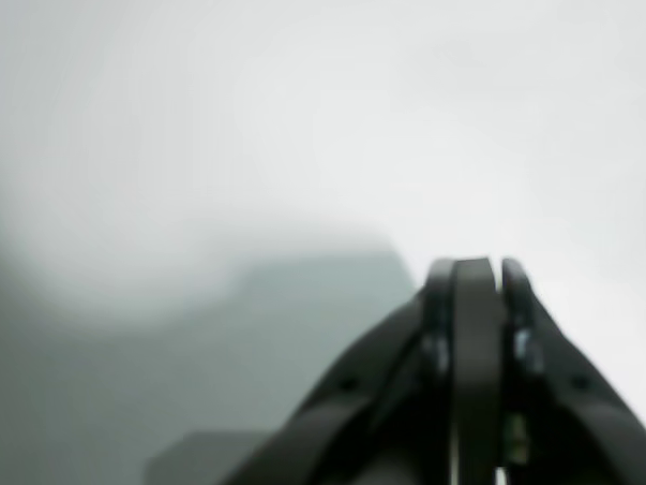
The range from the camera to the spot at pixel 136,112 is 0.17m.
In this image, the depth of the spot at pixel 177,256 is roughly 0.16m.
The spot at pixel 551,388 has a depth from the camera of 0.08m.
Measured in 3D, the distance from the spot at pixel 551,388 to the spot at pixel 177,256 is 0.11m.
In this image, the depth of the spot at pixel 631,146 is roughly 0.14m.
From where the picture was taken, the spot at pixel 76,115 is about 0.17m away.
